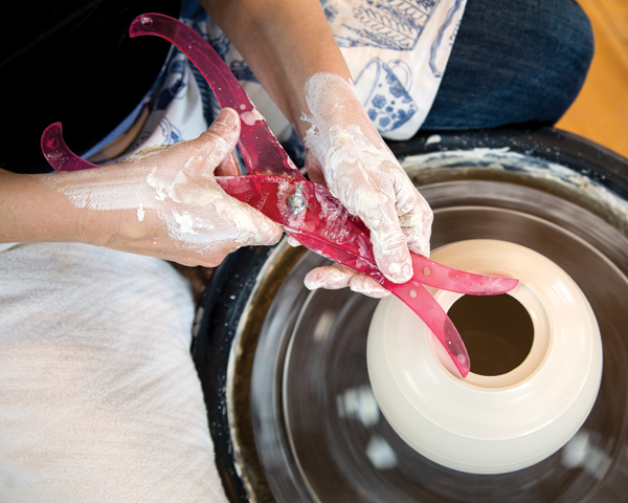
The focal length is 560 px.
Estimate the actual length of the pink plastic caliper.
29.0 cm
